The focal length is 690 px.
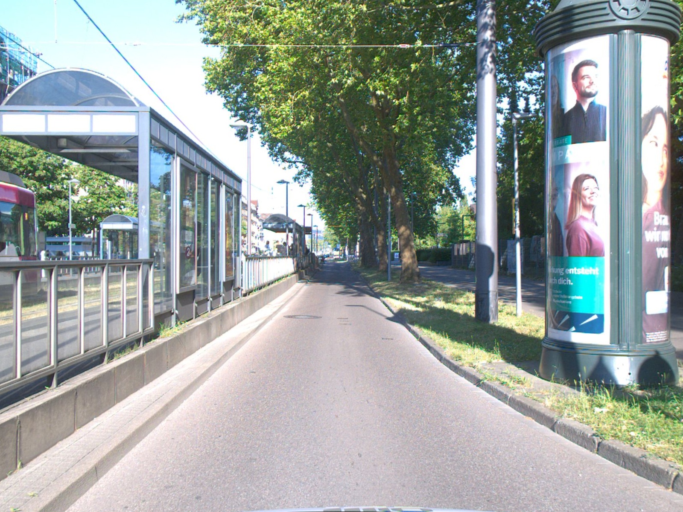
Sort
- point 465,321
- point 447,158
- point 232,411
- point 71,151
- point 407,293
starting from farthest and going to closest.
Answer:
point 447,158 → point 407,293 → point 465,321 → point 71,151 → point 232,411

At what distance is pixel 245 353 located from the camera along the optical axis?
11.0 m

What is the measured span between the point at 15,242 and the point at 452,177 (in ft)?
148

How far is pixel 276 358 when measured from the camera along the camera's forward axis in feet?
34.7

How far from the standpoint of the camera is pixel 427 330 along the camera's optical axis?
14072 millimetres

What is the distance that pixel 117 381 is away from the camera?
254 inches

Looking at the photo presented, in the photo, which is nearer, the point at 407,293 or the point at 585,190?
the point at 585,190

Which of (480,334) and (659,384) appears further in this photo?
(480,334)

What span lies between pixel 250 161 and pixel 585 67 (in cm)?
1250

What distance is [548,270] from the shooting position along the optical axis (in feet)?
29.5

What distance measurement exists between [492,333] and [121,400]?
8.31 meters

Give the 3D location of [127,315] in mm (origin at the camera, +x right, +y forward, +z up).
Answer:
(-2236, 7201, -592)

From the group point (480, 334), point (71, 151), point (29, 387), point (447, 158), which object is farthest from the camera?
point (447, 158)

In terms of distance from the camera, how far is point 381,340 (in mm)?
13409

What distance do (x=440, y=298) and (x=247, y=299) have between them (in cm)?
849

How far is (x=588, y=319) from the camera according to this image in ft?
26.8

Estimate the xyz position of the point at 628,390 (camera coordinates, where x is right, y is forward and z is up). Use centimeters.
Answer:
(302, 728, -136)

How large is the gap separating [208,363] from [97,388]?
321cm

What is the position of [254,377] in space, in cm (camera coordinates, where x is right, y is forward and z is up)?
(-112, 889, -149)

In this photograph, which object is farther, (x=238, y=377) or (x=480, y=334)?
(x=480, y=334)

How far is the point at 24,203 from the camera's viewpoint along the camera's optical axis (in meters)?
17.8

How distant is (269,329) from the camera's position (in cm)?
1494

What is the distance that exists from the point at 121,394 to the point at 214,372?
2.52 m
